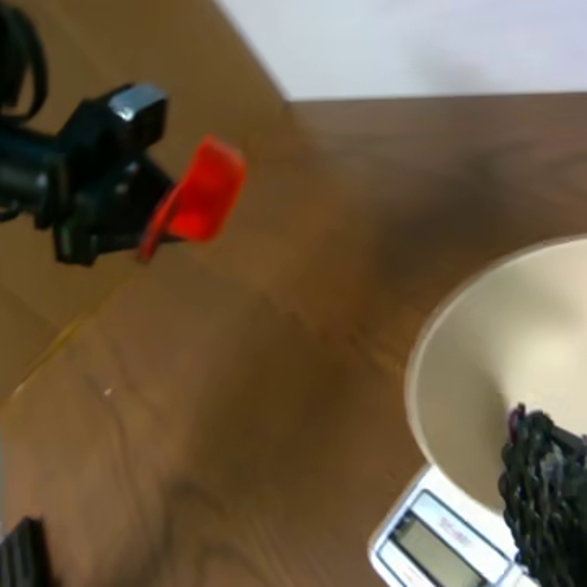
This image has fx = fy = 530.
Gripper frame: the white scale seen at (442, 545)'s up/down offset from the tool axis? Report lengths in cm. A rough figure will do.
down 20
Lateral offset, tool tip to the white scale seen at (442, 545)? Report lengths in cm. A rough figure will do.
right 13
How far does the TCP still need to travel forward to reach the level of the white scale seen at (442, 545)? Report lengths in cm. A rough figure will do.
16
